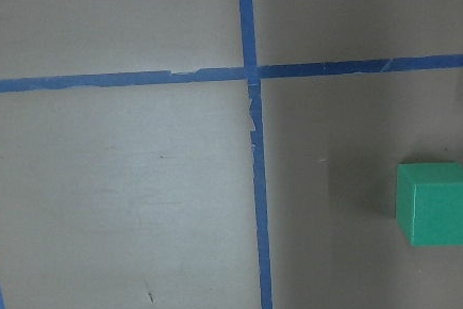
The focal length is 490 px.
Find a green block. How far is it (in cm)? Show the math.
Pixel: (439, 193)
Edges: (438, 163), (438, 244)
Apparent size = 244 − 163 = 81 px
Real size ≈ 6.4 cm
Depth = focal length × real size ÷ apparent size = 490 × 6.4 ÷ 81 = 38.7 cm
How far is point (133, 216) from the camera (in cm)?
41.8
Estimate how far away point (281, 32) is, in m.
0.373
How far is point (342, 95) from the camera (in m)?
0.386
